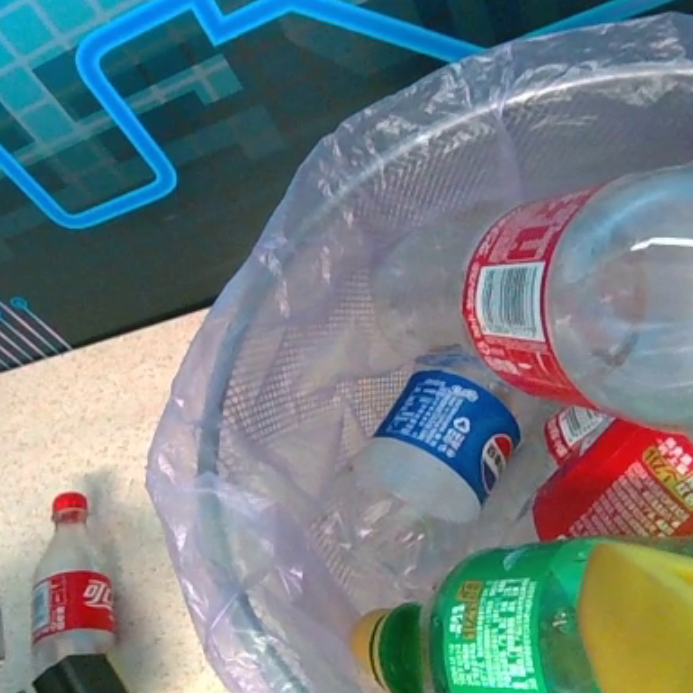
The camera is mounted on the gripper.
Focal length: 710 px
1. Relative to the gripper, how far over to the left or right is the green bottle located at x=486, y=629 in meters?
Right 0.060 m.
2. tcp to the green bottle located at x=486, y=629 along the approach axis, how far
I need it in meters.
About 0.062 m.
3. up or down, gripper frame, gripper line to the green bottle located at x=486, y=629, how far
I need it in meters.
Down 0.083 m.
